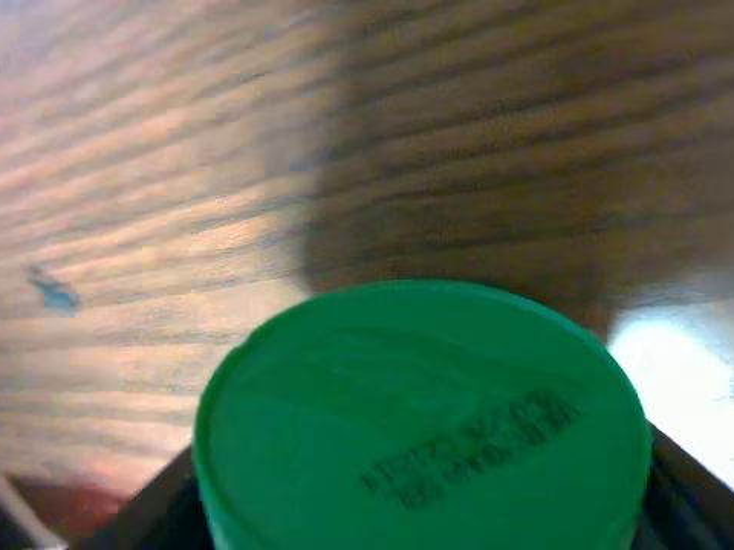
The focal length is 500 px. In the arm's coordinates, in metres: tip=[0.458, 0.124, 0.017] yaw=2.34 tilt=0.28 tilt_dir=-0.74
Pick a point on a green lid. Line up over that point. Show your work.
Green lid: at (422, 422)
Where the gripper would land: (437, 375)
Error right in the image ≈ 0.008 m, ignoring height (the point only appears left of the landing spot because of the viewpoint)
Error up in the image ≈ 0.026 m, ignoring height (the point only appears below the landing spot because of the viewpoint)
Image right, in the arm's axes = (cos(yaw), sin(yaw)) = (cos(2.34), sin(2.34)) = (-0.696, 0.718)
Image up, in the arm's axes = (-sin(yaw), cos(yaw)) = (-0.718, -0.696)
Move = error right × image right + error up × image up = 0.008 × (-0.696, 0.718) + 0.026 × (-0.718, -0.696) = (-0.024, -0.012) m
New position = tip + move = (0.458, 0.124) + (-0.024, -0.012) = (0.434, 0.112) m
Distance to move = √((-0.024)² + (-0.012)²) = 0.027 m
Lined up already (within 0.02 m)? 0.027 ≥ 0.02, so no
